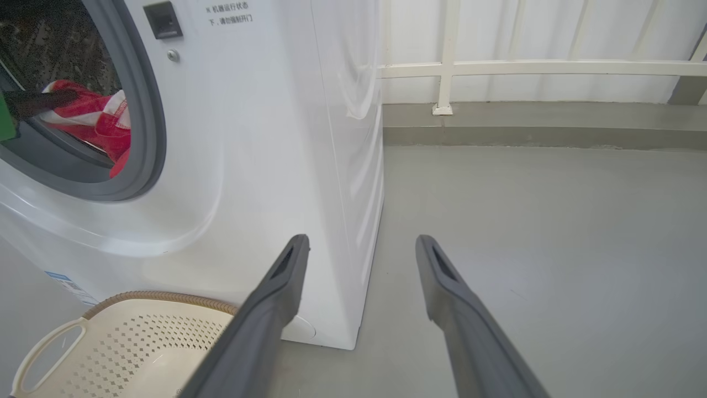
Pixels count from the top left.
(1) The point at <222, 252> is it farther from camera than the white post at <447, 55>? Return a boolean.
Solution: False
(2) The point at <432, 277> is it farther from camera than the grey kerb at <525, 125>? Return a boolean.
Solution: False
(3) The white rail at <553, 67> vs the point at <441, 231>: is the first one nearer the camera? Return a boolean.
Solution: False
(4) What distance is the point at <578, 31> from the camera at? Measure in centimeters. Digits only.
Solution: 83.0
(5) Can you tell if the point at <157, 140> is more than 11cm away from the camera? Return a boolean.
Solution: True
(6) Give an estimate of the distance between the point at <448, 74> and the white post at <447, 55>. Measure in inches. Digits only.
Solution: 2.4
